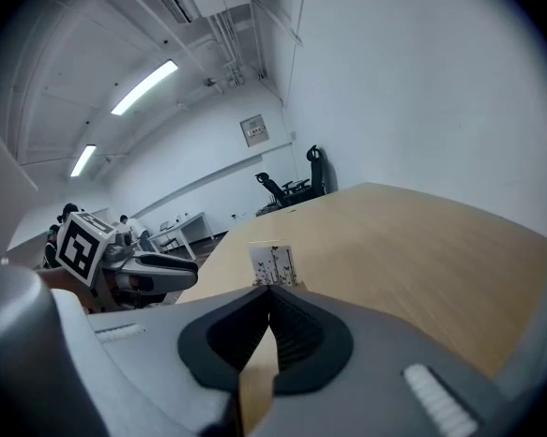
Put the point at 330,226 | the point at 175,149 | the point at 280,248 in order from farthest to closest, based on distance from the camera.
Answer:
the point at 175,149
the point at 330,226
the point at 280,248

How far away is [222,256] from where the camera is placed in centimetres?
56.9

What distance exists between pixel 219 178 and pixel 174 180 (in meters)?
1.121

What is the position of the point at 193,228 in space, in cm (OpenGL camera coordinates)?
(-198.7, -24.6, -325.4)

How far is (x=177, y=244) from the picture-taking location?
3.330 m

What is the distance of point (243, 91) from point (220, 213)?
8.682ft

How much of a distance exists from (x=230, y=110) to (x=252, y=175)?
1.425 meters

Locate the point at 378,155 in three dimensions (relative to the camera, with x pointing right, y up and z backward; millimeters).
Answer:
(593, 356, -659)

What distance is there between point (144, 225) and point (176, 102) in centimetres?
346.6

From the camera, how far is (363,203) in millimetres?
572

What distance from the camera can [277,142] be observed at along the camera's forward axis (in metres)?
2.544

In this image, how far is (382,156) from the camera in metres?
0.630

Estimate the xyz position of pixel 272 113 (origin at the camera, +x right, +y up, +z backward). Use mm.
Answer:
(-10, 2026, -2357)

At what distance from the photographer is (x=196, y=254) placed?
2733 millimetres

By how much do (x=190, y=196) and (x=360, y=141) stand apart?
337.1cm

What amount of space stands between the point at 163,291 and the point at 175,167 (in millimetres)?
3519

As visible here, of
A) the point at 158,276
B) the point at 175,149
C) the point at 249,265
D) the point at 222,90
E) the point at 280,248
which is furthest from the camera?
the point at 175,149

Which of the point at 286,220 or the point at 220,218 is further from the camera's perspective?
the point at 220,218

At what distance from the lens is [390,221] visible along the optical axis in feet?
1.213

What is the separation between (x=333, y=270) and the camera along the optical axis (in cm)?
29.9

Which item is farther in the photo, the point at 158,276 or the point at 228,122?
the point at 228,122

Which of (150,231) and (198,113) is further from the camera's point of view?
(150,231)

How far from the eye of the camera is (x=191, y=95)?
1942mm
